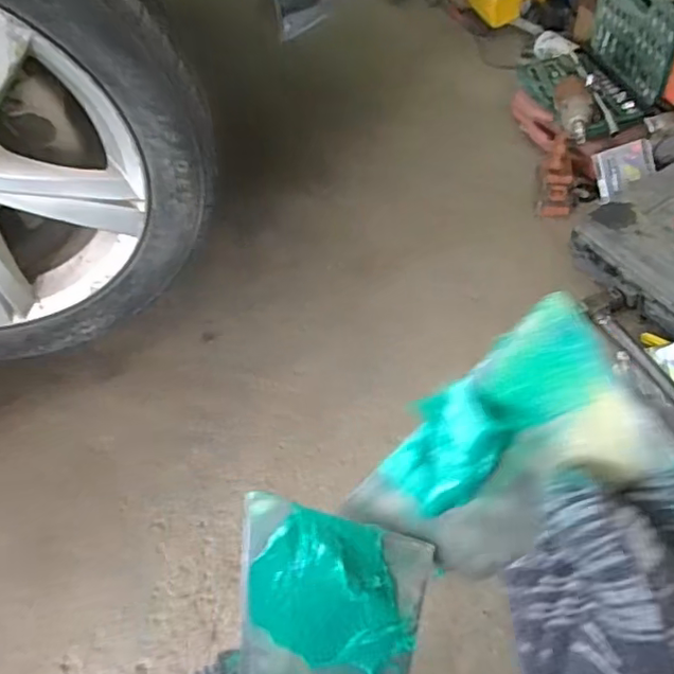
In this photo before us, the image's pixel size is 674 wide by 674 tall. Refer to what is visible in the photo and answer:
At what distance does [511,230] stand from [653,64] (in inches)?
17.53

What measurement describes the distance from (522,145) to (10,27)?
101.2 centimetres

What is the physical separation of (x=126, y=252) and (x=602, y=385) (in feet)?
2.657

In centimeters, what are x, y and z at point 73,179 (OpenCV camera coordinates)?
(-30.6, -18.0, 80.5)

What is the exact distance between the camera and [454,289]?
1.164 meters

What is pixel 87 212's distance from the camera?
834mm

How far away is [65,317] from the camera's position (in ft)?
3.074

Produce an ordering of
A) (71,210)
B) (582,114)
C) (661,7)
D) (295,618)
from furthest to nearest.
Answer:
(661,7) → (582,114) → (71,210) → (295,618)

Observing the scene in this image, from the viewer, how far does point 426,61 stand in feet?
4.863

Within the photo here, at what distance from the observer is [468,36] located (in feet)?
5.503

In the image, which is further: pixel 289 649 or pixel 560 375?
pixel 289 649

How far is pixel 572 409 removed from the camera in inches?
7.23

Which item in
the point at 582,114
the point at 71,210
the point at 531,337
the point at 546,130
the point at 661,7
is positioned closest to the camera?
the point at 531,337

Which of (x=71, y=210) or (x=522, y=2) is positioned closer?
(x=71, y=210)

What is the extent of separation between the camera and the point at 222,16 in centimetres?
129.8

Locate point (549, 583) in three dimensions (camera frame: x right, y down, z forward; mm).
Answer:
(83, 96, 218)

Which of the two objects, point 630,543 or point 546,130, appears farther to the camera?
point 546,130

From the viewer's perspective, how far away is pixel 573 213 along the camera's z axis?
1.279m

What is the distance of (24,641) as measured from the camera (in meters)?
0.792

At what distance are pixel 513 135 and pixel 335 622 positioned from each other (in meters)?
1.323

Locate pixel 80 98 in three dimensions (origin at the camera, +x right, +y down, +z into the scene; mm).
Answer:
(-269, -251, 736)

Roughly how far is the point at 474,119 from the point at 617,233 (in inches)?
18.74

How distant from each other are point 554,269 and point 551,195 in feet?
0.537
